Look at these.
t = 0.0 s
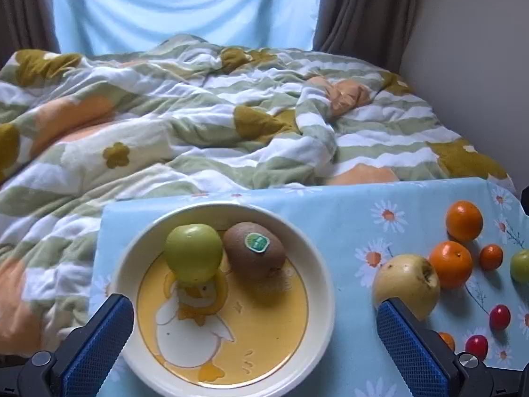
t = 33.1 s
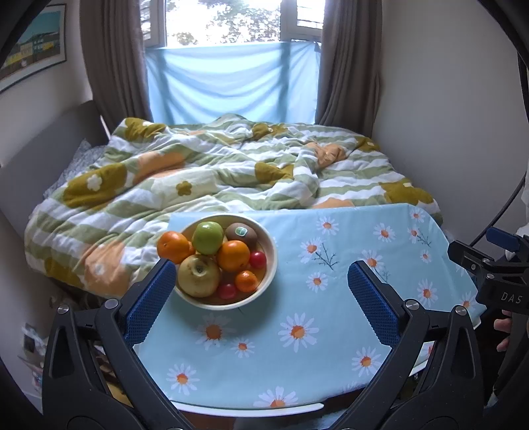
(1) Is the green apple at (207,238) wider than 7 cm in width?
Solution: no
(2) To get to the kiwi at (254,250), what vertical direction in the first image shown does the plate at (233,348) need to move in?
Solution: up
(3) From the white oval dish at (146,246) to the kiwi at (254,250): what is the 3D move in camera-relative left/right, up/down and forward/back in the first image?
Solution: right: 10.6 cm, down: 0.1 cm, back: 1.2 cm
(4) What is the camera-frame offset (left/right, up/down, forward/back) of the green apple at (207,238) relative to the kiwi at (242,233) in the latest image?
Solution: left: 4.9 cm, down: 0.0 cm, back: 5.6 cm
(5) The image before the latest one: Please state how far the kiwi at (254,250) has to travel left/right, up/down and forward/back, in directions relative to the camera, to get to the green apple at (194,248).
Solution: left: 5.2 cm, up: 0.3 cm, back: 1.4 cm
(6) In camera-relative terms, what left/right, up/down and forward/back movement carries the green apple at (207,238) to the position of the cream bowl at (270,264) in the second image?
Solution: right: 9.8 cm, down: 5.2 cm, forward: 3.2 cm
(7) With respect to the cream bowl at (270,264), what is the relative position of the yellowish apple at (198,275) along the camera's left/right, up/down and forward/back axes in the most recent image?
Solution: left: 10.8 cm, down: 0.0 cm, back: 6.4 cm
